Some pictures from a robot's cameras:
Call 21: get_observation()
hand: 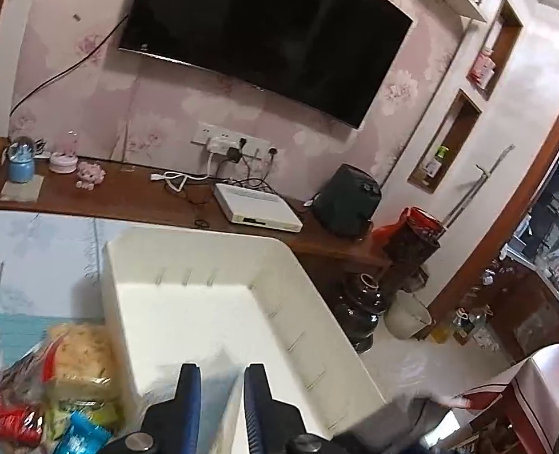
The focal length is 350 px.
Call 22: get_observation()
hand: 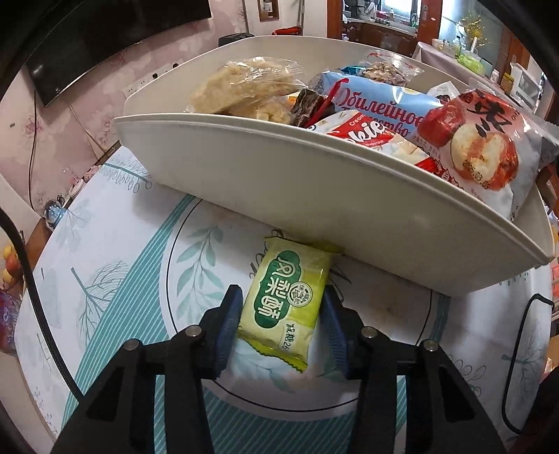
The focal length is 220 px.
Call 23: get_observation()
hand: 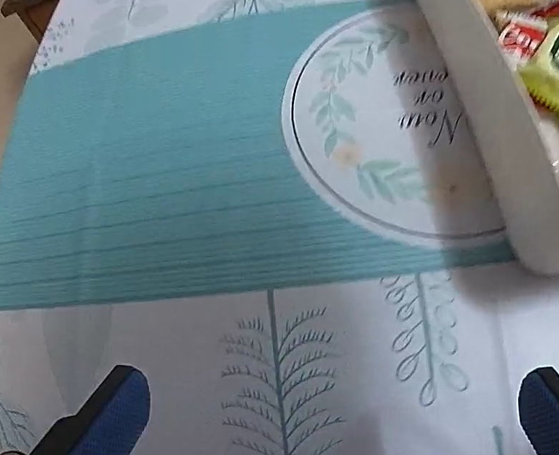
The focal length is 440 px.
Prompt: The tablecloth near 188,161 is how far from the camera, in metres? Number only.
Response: 0.29

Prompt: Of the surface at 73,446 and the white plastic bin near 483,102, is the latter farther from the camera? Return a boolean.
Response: true

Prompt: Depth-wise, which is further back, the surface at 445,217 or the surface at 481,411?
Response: surface at 445,217

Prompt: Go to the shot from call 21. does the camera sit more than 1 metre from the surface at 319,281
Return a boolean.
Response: true

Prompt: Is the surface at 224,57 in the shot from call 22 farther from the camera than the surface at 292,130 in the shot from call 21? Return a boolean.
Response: false

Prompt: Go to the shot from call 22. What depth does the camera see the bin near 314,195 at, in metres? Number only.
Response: 0.09

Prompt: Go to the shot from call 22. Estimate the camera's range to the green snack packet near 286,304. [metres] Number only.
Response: 0.11

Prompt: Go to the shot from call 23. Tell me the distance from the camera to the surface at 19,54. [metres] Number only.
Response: 1.55

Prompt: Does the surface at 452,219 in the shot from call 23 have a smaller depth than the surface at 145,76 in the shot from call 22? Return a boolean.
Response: true

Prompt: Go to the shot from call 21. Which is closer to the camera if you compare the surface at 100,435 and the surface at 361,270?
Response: surface at 100,435

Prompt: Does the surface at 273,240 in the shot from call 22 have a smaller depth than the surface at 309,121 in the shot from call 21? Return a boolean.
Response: true

